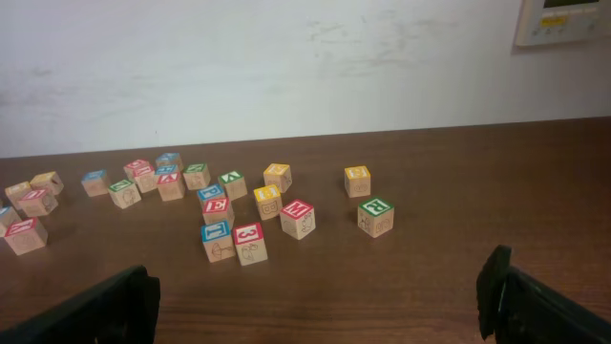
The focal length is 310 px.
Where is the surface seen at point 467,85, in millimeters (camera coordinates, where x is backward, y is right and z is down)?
(-566, 303, -157)

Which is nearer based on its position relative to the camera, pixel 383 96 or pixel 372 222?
pixel 372 222

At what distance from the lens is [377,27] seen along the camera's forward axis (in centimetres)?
52.2

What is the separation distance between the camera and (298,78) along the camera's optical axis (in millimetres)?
573

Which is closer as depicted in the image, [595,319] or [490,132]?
[595,319]

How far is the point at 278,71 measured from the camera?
0.568m

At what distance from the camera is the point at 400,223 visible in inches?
14.66

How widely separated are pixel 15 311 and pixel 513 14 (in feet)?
2.541

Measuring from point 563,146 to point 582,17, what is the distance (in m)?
0.207

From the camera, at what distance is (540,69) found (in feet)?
1.791

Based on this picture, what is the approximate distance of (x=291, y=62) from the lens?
1.832 feet

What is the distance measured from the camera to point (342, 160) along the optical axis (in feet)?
1.736

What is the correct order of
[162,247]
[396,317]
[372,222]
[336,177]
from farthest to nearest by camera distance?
[336,177] > [162,247] > [372,222] > [396,317]

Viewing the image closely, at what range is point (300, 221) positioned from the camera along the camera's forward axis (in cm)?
35.3

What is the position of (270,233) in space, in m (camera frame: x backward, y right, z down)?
(-0.377, -0.039, 0.076)

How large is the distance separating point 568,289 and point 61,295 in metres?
0.494

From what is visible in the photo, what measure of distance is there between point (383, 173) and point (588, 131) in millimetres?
388

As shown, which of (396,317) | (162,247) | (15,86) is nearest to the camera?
(396,317)

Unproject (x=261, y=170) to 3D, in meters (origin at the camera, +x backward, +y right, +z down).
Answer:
(-0.522, -0.070, -0.001)

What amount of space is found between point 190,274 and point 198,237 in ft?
0.201

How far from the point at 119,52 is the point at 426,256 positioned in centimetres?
60.9

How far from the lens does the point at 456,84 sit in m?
0.565

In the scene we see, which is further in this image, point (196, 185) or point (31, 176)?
point (31, 176)
